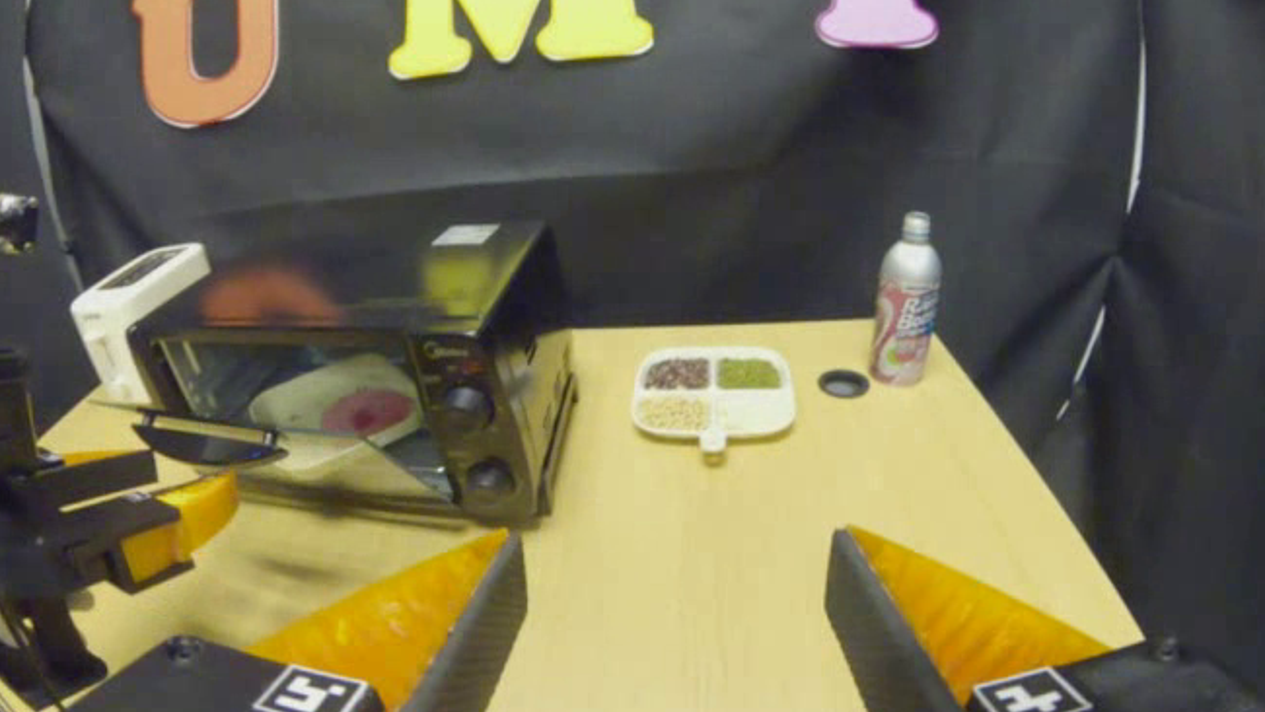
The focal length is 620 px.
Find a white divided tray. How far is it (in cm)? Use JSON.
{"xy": [705, 411], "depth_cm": 58.4}
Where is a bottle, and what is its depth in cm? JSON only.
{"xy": [911, 265], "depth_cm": 57.2}
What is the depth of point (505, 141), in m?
0.756
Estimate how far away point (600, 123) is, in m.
0.749
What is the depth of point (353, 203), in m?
0.774
